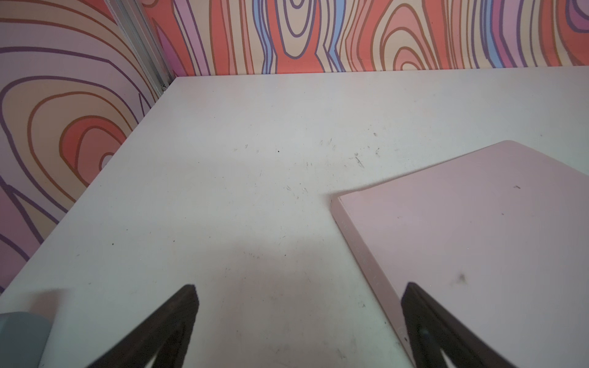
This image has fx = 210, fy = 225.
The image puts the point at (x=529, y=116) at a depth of 27.0 cm.
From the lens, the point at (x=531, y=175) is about 20.2 cm away.
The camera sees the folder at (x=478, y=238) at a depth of 16.0 cm.
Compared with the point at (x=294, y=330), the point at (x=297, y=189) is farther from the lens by 7.4 cm.
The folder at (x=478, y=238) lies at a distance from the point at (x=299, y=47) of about 37.6 cm.
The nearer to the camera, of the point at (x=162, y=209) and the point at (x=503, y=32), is the point at (x=162, y=209).
